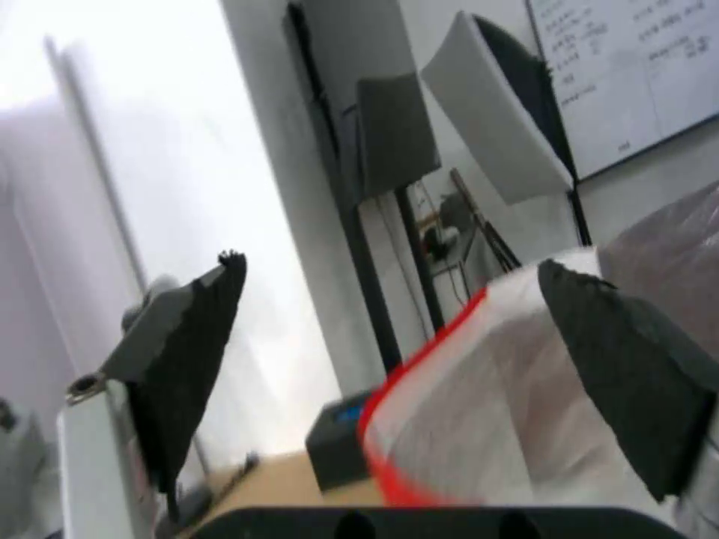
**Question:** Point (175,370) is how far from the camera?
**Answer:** 8.8 cm

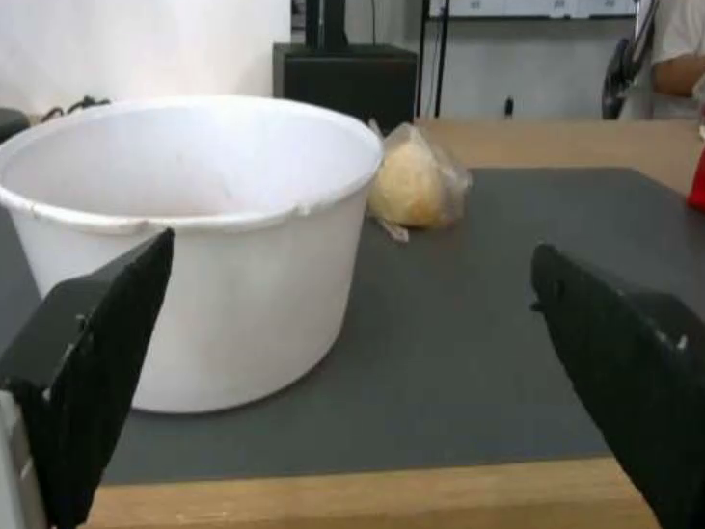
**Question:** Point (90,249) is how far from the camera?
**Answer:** 19.5 cm

